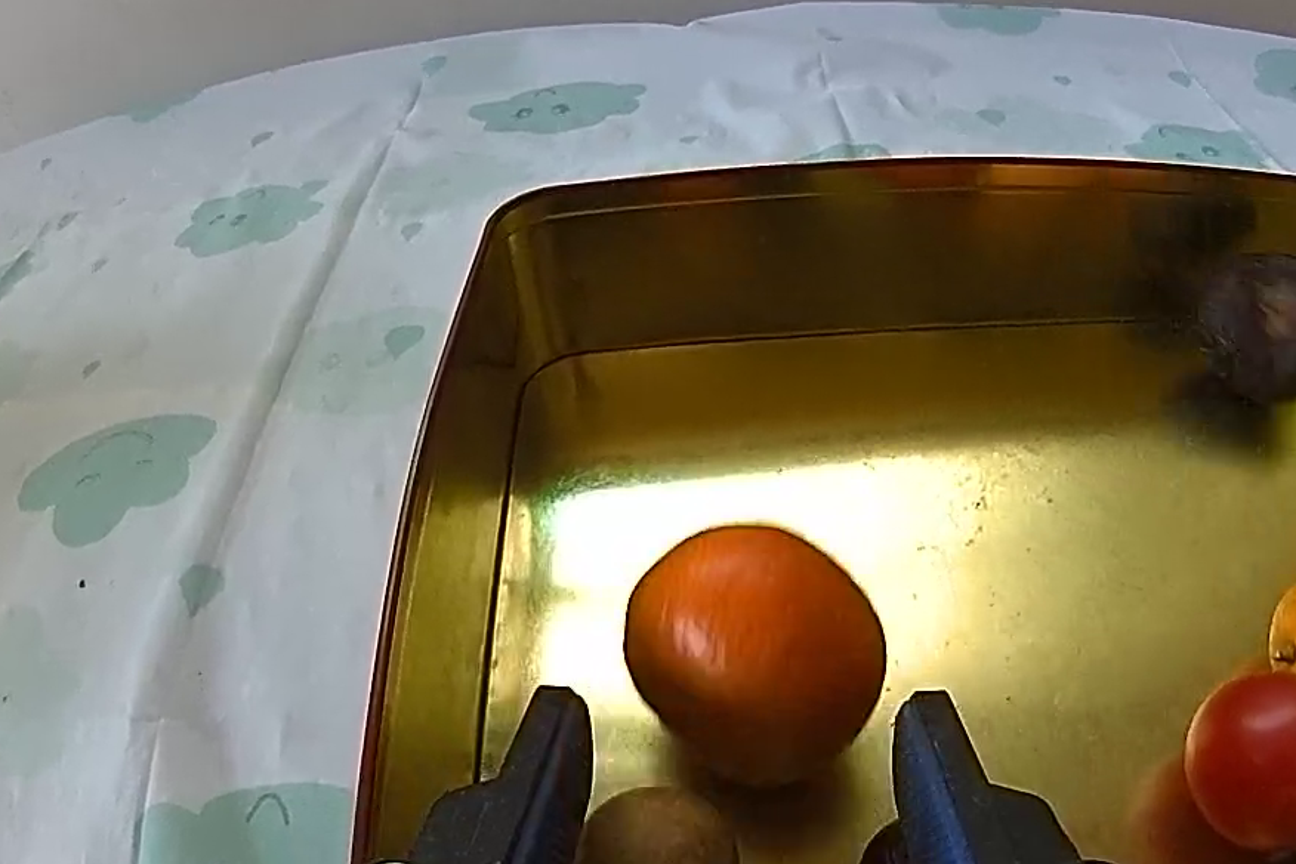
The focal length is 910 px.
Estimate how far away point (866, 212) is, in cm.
19.9
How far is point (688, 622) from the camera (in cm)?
12.6
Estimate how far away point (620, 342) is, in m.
0.22
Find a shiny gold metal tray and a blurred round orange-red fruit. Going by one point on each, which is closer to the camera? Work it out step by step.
Shiny gold metal tray: pixel (1030, 420), depth ≈ 20.6 cm
Blurred round orange-red fruit: pixel (753, 651), depth ≈ 12.3 cm
Compare the depths: 12.3 < 20.6
Answer: blurred round orange-red fruit
